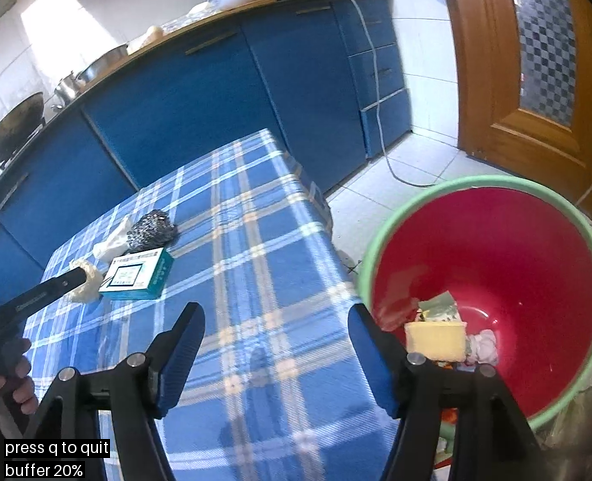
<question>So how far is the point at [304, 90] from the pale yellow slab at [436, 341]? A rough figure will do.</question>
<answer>around 80 cm</answer>
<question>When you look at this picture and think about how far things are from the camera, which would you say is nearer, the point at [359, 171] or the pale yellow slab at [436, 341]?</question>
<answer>the pale yellow slab at [436, 341]</answer>
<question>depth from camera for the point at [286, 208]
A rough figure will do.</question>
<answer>around 25 cm</answer>
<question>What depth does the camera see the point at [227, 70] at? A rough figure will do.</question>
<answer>around 58 cm</answer>
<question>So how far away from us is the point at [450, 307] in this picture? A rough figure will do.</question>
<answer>around 32 cm</answer>
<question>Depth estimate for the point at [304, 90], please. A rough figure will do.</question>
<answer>around 76 cm</answer>
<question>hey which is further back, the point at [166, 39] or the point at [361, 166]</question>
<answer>the point at [361, 166]</answer>
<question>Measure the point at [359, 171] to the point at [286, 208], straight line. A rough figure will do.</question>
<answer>around 100 cm</answer>
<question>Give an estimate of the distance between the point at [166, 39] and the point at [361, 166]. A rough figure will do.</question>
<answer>around 96 cm</answer>
